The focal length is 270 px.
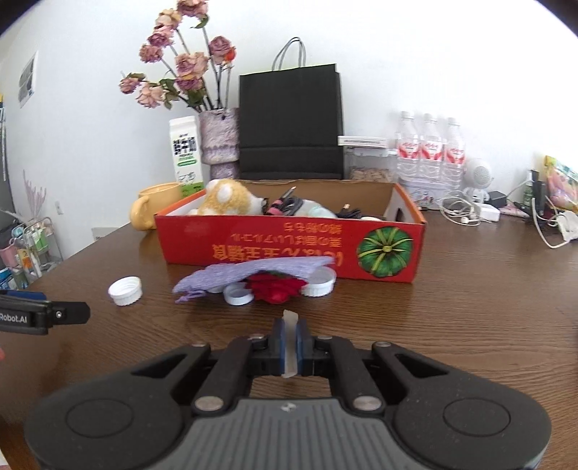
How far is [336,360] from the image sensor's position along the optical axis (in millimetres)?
79

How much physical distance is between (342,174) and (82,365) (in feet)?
1.978

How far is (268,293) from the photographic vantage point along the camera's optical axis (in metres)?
0.243

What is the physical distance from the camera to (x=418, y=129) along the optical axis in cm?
56.5

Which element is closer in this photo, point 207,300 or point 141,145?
point 207,300

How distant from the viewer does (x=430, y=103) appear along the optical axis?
21.23 inches

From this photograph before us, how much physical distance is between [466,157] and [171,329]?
29.44 inches

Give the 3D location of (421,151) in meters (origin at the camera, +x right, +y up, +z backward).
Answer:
(0.327, 0.272, -0.570)

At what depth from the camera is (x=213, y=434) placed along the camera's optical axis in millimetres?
45

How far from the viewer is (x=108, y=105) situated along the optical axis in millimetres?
794

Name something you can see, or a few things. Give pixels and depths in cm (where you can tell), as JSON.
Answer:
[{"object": "pouch", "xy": [232, 274], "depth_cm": 22.7}, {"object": "thin clear strip", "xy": [290, 319]}]

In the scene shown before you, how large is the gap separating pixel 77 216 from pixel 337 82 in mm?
1448

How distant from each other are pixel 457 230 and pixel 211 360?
1.621ft

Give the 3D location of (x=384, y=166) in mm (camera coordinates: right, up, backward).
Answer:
(226, 226, -589)

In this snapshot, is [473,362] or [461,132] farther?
[461,132]

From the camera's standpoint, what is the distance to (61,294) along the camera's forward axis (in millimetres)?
287

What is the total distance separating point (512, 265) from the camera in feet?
0.989

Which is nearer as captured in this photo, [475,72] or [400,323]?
[400,323]
